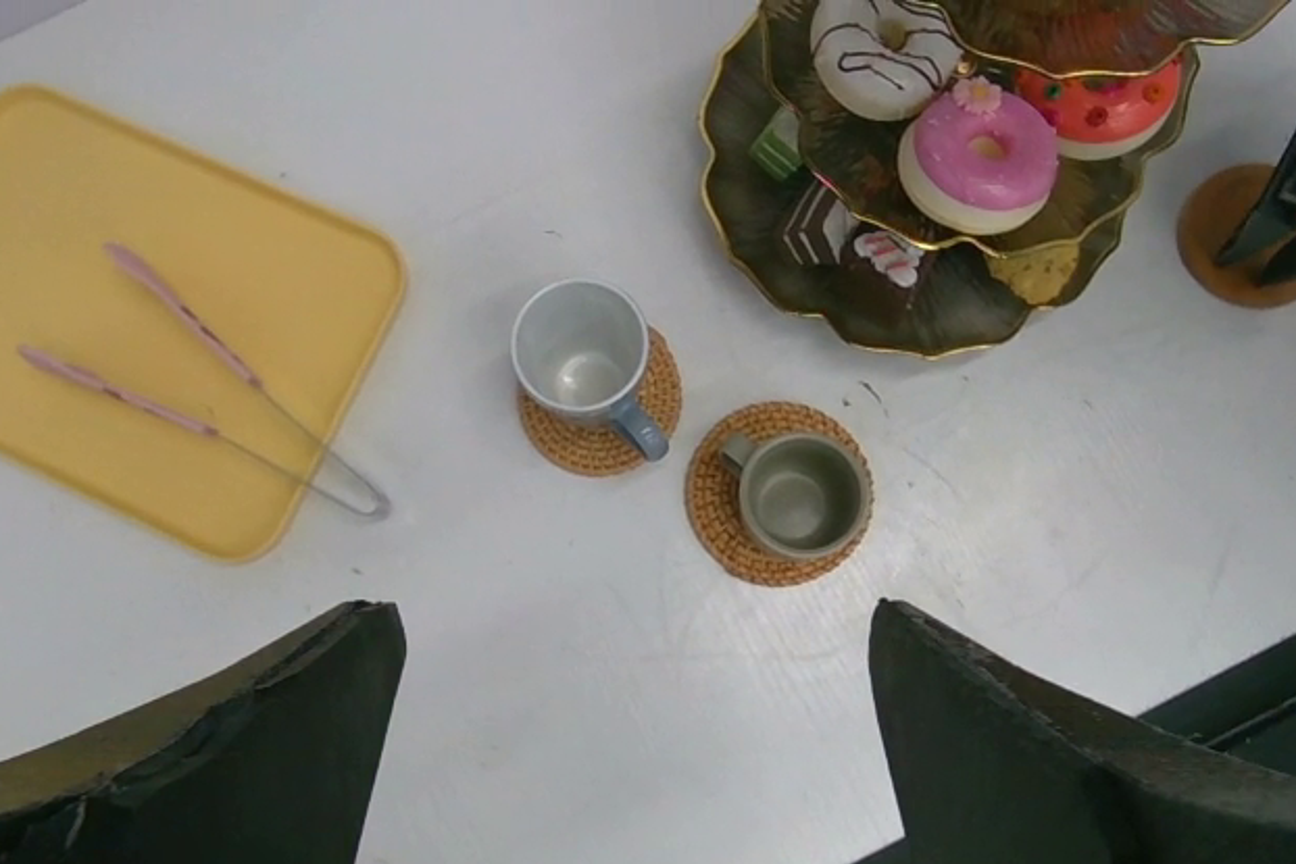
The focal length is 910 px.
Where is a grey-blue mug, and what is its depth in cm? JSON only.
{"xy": [582, 359], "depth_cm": 51.5}
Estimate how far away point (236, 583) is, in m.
0.532
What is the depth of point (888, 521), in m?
0.524
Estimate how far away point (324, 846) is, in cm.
11.7
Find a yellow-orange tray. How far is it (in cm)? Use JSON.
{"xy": [57, 313], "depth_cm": 55.8}
